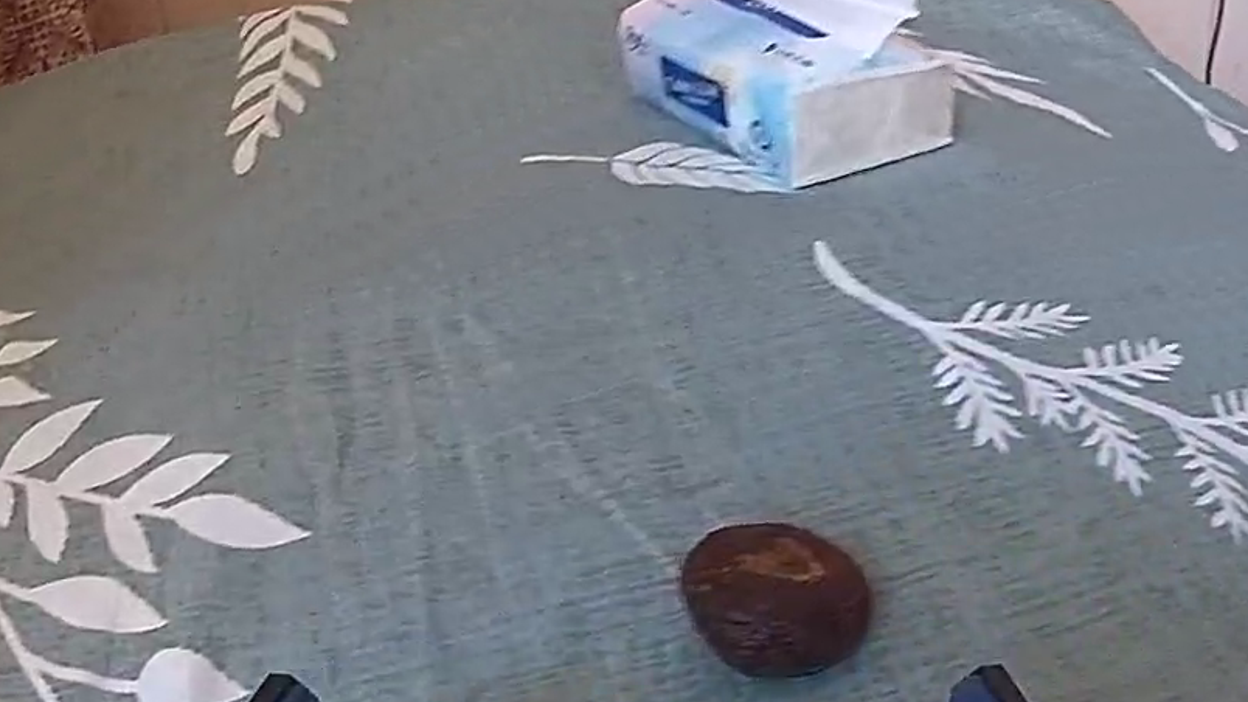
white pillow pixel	white pillow not visible
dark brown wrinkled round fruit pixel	x=778, y=600
